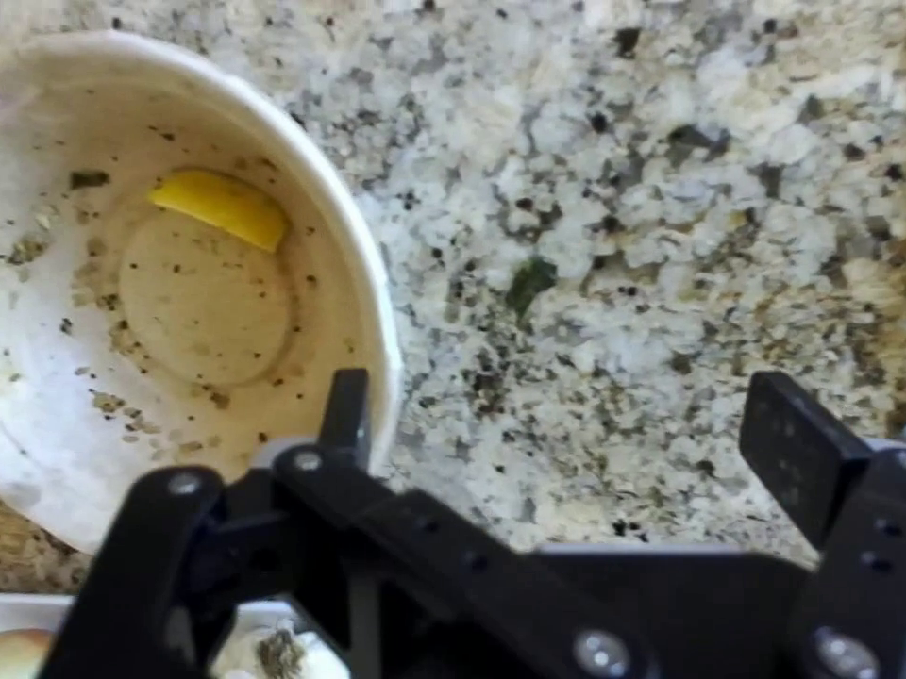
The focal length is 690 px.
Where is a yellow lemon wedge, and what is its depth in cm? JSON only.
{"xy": [206, 194], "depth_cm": 27.7}
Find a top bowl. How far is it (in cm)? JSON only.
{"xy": [130, 345], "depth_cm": 32.2}
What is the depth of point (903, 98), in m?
0.23
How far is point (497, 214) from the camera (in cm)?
27.4
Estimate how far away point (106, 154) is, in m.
0.28
